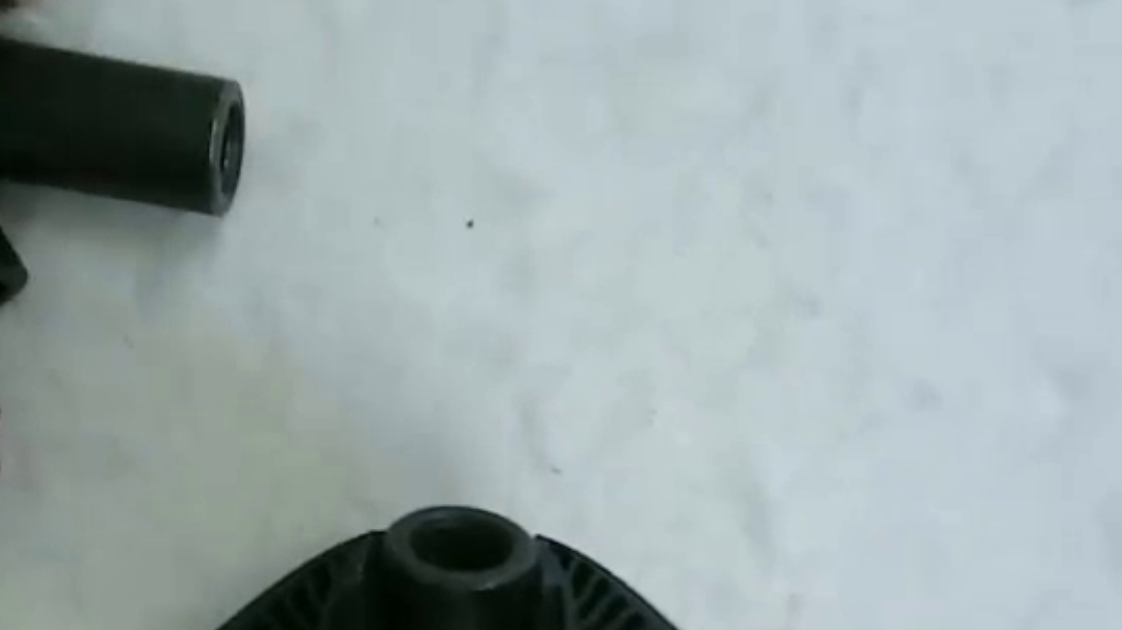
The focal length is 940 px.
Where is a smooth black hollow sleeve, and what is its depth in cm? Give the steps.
Location: (49, 118)
Edge pixels: (82, 190), (106, 59)
Size in pixels = sqrt((106 - 82)**2 + (190 - 59)**2) = 133 px
Actual size ~ 1.8 cm
Depth = focal length * actual size / size in pixels = 940 * 1.8 / 133 = 12.7 cm
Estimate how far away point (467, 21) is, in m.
0.144
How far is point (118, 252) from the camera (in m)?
0.142
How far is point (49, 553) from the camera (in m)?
0.142
